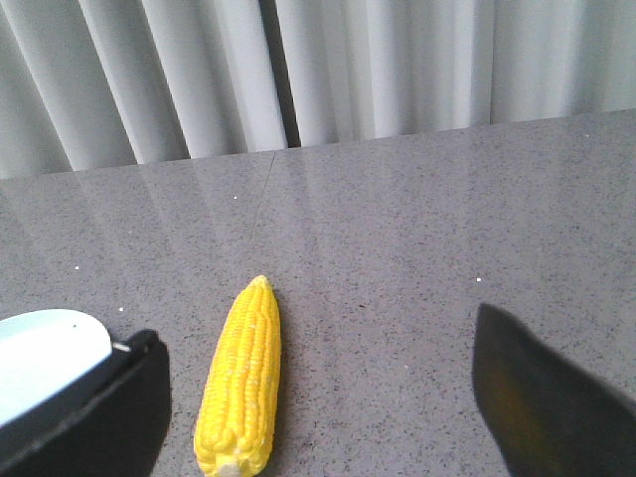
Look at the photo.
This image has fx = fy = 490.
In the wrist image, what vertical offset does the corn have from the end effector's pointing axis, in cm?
Down 13.4 cm
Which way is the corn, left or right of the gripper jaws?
Left
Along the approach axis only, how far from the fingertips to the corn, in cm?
16.0 cm
